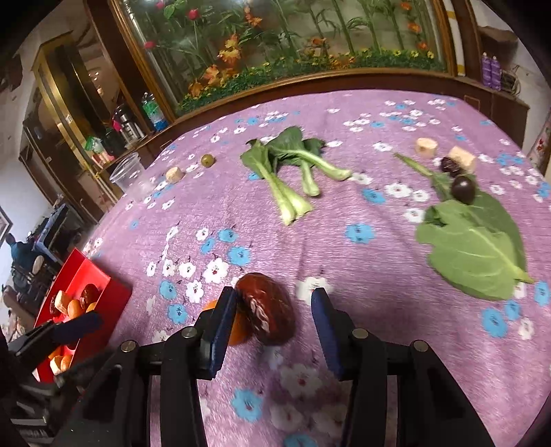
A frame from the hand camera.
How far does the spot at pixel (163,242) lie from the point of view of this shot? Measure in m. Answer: 0.242 m
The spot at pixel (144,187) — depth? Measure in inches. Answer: 14.0 in
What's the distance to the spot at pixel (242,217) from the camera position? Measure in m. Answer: 0.217 m
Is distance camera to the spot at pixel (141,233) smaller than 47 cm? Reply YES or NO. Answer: YES
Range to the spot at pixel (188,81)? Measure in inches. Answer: 39.8 in
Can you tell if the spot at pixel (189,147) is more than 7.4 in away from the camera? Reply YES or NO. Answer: YES
